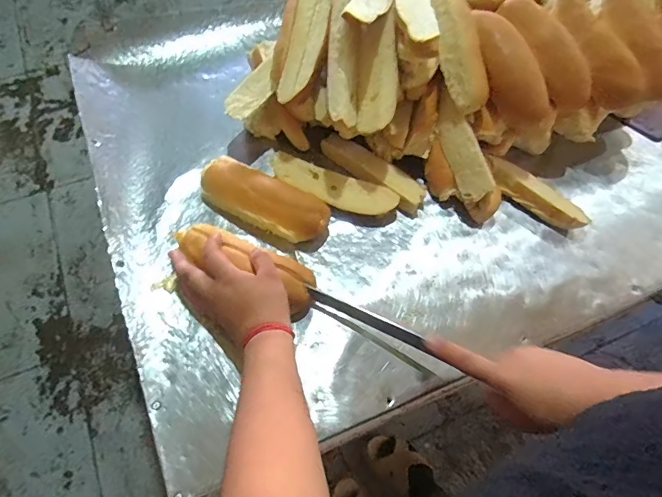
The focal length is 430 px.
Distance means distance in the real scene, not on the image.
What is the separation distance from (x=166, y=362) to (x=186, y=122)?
12.37 inches

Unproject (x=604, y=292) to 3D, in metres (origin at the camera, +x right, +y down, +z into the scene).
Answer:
(0.309, 0.049, 0.490)

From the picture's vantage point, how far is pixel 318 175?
0.524 m

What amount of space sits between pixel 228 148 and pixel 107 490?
3.378 feet

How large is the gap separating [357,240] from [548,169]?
314 mm

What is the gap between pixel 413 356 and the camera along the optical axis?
444mm

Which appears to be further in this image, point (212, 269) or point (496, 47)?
point (496, 47)

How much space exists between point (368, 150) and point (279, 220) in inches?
6.16

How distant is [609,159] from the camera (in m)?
0.585

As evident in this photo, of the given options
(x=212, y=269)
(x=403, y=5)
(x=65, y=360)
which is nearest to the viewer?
(x=212, y=269)

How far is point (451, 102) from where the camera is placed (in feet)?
1.655

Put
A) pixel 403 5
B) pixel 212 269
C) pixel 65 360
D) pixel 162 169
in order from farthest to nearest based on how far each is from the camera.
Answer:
1. pixel 65 360
2. pixel 162 169
3. pixel 403 5
4. pixel 212 269

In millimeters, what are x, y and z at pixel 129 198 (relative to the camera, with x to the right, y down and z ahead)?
(-234, -58, 504)

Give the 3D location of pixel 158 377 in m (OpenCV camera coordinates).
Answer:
(-0.168, 0.126, 0.425)

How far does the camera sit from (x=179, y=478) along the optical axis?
1.268 ft

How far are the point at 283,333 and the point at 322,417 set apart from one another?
0.097 m

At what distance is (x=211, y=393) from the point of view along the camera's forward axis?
42.2 cm

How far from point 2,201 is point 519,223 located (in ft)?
5.282

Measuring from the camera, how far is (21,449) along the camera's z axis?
3.725 feet

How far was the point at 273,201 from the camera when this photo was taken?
480 millimetres

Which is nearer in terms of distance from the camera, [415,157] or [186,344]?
[186,344]

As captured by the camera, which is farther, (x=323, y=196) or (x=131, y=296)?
(x=323, y=196)

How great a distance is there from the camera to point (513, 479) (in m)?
0.218
